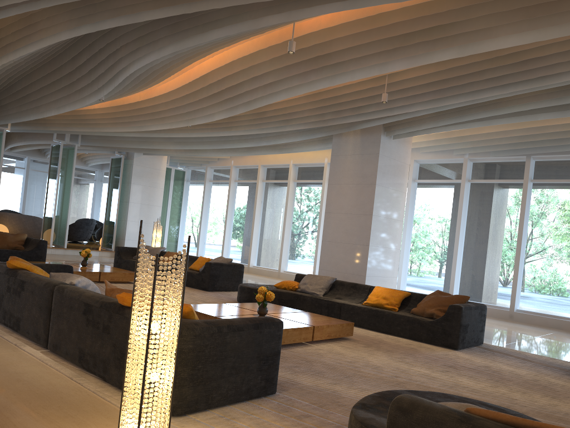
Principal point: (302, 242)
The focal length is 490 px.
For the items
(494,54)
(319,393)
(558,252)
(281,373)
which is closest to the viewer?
(319,393)

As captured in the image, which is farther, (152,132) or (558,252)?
(152,132)

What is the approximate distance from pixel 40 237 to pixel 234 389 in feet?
47.7

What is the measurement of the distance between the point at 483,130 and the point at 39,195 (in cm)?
1886

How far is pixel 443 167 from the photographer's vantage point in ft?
39.1

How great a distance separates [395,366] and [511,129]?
6.70 metres

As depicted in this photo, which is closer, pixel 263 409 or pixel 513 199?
pixel 263 409

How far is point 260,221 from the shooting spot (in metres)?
16.0

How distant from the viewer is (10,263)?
16.2 feet

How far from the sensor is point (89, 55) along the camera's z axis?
8173 millimetres

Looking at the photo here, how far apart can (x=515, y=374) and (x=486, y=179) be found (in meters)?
6.79

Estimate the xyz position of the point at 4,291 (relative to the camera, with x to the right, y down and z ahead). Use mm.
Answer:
(-2985, 488, 4955)

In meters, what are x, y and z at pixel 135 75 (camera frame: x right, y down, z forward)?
(-2.76, -2.76, 8.17)

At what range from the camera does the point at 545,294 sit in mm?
10243

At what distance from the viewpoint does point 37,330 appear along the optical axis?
437 cm

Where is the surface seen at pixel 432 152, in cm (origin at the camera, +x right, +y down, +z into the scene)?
(315, -216, 1191)

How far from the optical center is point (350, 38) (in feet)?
21.0

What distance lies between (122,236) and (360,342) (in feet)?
40.7

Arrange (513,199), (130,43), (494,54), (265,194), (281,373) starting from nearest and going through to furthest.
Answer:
(281,373)
(494,54)
(130,43)
(513,199)
(265,194)

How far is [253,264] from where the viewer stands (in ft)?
52.4

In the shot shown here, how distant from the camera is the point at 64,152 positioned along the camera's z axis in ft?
51.2

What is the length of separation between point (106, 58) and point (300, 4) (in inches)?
177

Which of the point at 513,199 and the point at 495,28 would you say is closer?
the point at 495,28
